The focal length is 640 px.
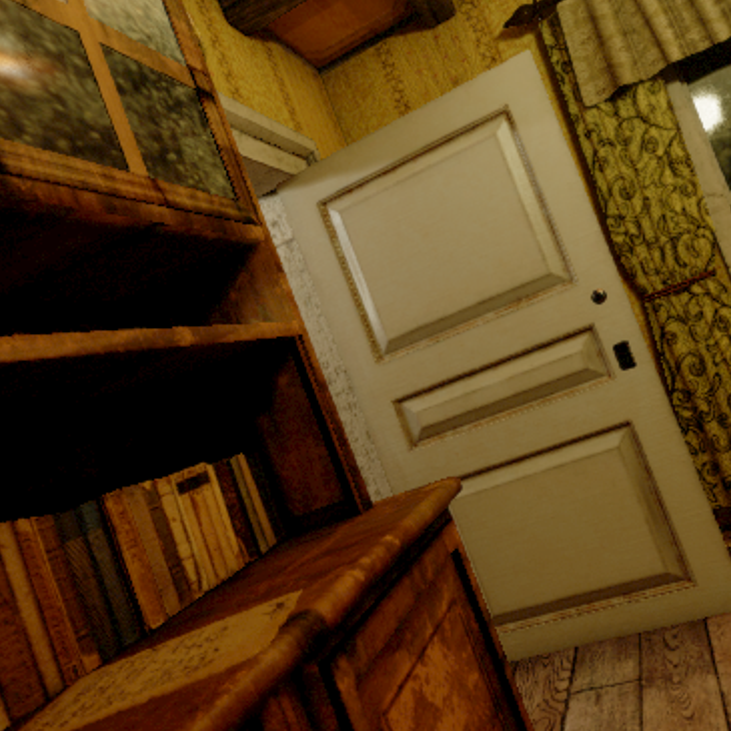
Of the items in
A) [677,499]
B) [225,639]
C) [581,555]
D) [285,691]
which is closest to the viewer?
[285,691]

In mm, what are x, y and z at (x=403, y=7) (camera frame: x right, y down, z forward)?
(207, -1772, 3144)

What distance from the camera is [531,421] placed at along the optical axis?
2.32 metres

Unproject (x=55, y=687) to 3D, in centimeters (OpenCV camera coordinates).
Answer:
(-37, 39, 83)

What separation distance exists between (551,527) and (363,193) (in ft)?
4.82

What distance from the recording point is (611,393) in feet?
7.20

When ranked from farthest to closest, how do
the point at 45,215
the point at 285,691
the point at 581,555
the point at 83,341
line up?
the point at 581,555
the point at 45,215
the point at 83,341
the point at 285,691

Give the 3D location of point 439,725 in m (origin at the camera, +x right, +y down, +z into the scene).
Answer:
(0.11, 0.52, 0.93)

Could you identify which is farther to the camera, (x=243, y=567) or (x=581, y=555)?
(x=581, y=555)

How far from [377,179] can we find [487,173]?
445 millimetres

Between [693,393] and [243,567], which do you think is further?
[693,393]

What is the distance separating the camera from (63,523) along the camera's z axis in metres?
0.92

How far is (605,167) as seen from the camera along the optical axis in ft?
9.21

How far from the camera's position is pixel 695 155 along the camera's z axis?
2.74 metres

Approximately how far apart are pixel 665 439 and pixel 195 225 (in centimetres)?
175

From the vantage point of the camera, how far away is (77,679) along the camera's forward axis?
85cm

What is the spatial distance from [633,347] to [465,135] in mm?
993

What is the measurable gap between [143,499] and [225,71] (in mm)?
1969

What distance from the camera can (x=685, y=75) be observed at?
282 centimetres

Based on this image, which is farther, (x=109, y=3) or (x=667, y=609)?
(x=667, y=609)

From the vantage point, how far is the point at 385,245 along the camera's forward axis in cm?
249

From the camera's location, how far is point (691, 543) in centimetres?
213

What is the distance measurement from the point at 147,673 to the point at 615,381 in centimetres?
185
